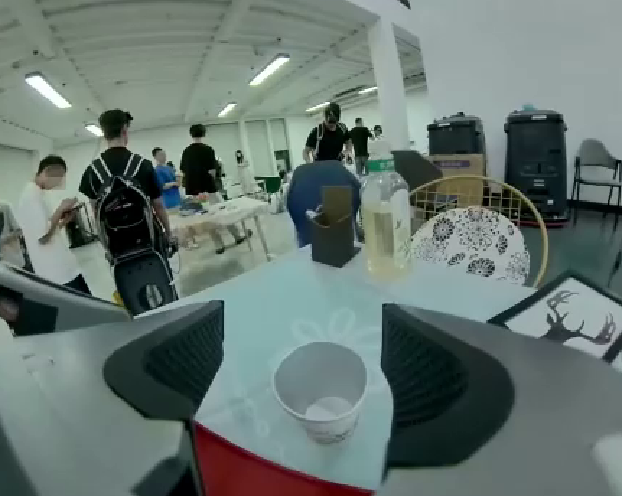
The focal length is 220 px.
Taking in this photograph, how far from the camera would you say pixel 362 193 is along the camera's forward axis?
369mm

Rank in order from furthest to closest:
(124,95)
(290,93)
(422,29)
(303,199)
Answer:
1. (290,93)
2. (124,95)
3. (422,29)
4. (303,199)

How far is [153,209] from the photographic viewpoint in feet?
3.966

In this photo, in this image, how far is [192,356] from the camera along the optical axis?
0.072 metres

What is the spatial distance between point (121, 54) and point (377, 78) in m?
3.179

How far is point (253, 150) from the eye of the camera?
15.900 ft

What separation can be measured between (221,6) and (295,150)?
3707 millimetres

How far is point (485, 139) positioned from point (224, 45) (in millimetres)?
3294

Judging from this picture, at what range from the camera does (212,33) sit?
66.34 inches

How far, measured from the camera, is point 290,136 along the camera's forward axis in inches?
187.97

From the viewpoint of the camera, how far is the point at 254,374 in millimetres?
260

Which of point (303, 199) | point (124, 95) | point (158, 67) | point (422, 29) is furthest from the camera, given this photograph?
point (124, 95)

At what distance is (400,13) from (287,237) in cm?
336.5

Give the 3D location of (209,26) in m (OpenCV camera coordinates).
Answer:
(-1.168, -2.442, 1.536)

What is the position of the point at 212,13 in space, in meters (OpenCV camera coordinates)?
(-1.043, -2.374, 1.332)

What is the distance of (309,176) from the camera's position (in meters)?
1.116

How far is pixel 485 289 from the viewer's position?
0.302 meters

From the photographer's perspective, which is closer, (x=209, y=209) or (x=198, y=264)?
(x=209, y=209)

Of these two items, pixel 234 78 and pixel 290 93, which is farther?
pixel 290 93

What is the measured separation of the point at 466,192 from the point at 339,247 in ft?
6.208

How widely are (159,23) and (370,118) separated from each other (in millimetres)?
4693

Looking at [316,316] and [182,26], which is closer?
[316,316]

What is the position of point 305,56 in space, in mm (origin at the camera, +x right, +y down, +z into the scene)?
(-83, -3169, 2782)
